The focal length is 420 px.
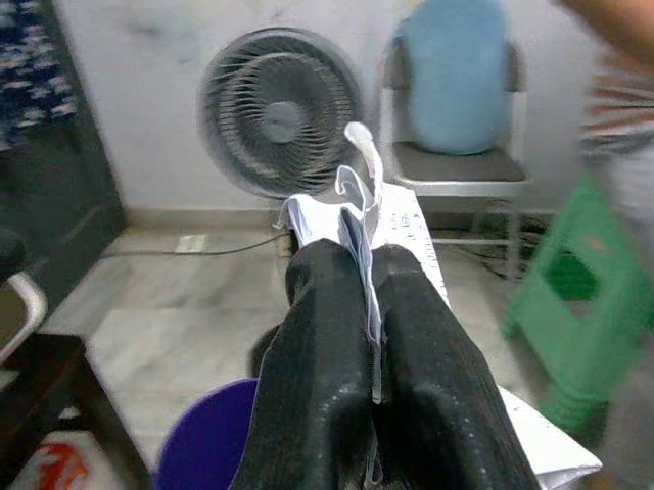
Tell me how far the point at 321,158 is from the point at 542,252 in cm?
64.5

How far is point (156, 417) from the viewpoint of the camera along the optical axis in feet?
3.107

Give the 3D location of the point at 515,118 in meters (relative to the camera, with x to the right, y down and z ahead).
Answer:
(0.559, -0.364, 1.227)

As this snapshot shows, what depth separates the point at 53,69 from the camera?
1.099 metres

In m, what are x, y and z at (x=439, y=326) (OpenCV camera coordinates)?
(0.018, 0.013, 0.065)

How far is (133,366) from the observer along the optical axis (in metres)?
1.059

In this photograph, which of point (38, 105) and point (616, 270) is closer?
point (616, 270)

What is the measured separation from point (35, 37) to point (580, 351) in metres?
1.476

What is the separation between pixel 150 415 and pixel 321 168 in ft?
2.302

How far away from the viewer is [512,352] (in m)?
1.088

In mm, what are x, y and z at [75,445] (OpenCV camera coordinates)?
(-497, 403, 827)

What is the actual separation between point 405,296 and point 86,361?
67.8 cm

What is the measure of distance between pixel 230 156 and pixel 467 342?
65.4cm

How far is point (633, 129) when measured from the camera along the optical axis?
2.206ft

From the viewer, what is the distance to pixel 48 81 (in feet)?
3.587

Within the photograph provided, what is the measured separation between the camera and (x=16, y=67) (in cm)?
102.1

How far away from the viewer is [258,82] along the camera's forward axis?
62.8 cm

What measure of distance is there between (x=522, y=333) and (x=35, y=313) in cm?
110.3

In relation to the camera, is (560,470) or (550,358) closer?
(560,470)

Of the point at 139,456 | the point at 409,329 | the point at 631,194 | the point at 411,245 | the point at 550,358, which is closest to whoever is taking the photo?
the point at 409,329

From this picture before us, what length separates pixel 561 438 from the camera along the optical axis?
0.091 metres

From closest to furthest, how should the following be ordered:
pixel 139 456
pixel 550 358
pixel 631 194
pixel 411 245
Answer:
pixel 411 245 → pixel 631 194 → pixel 139 456 → pixel 550 358
